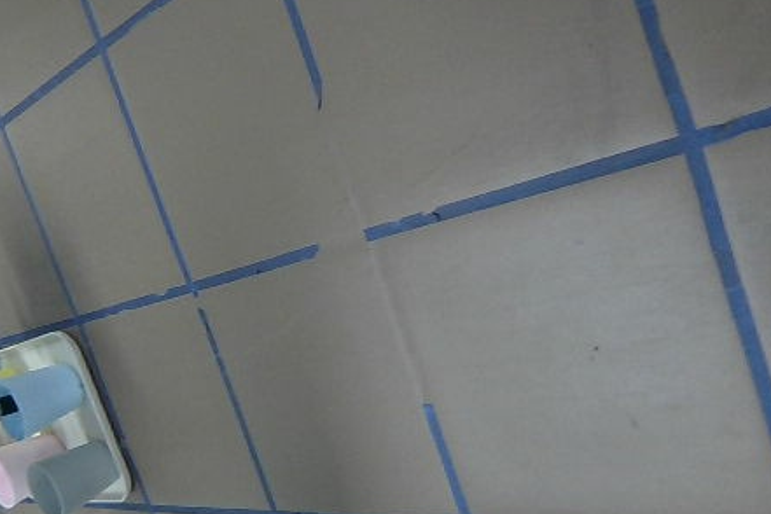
The physical width of the cup seen at <70, 478> comes out to 6 centimetres.
From the lens, the cup seen at <70, 478> is about 88 centimetres away.
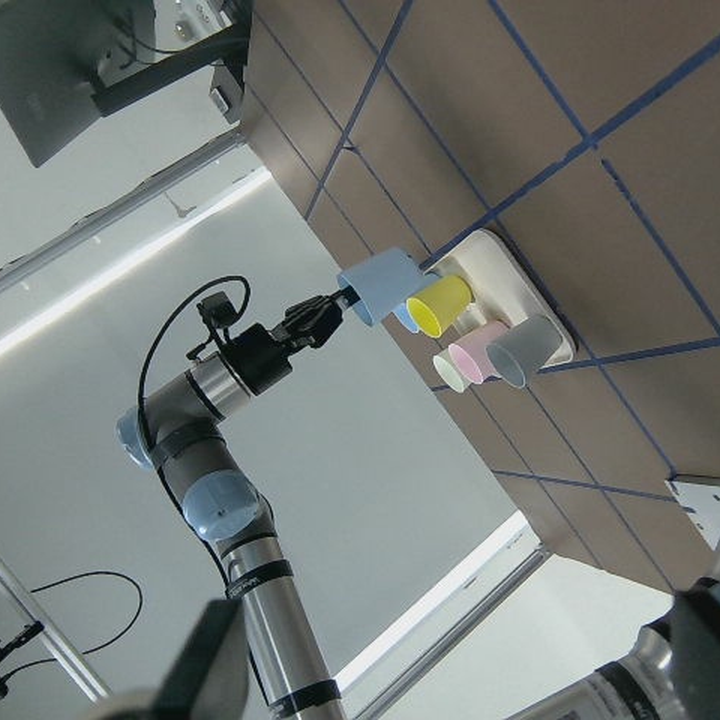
From the lens, the cup seen at <518, 353> is about 92 centimetres away.
